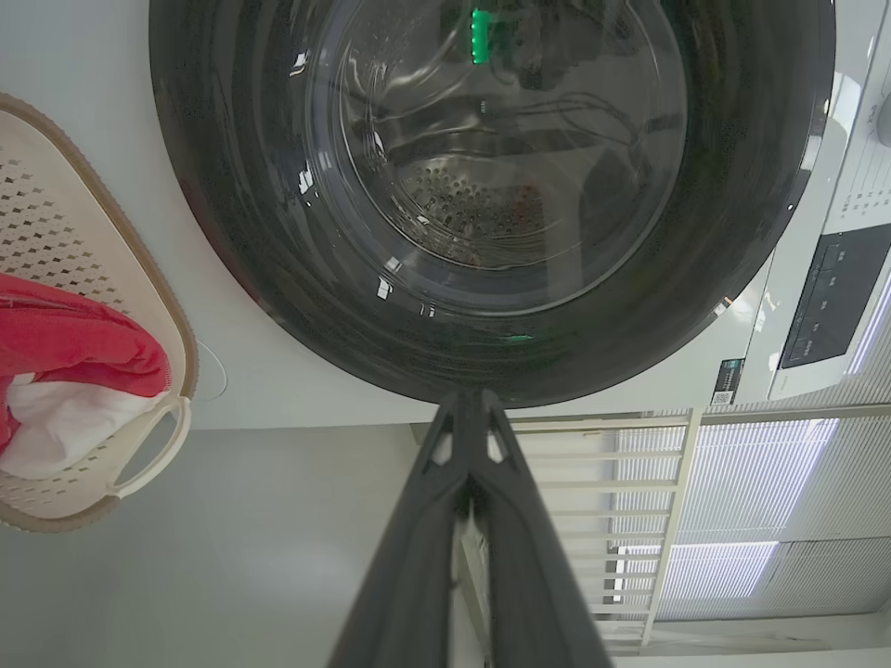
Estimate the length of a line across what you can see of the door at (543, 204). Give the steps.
Real size ≈ 48.5 cm
Endpoints: (191, 204), (796, 204)
Apparent size = 796 - 191 = 605 px
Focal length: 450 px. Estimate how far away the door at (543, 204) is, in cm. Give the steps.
Depth = focal length * real size / apparent size = 450 * 48.5 / 605 = 36.1 cm
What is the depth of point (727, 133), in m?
0.331
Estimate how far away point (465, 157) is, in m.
0.418
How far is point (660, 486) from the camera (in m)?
2.047
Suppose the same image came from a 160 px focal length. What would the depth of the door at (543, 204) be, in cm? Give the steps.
Depth = focal length * real size / apparent size = 160 * 48.5 / 605 = 12.8 cm
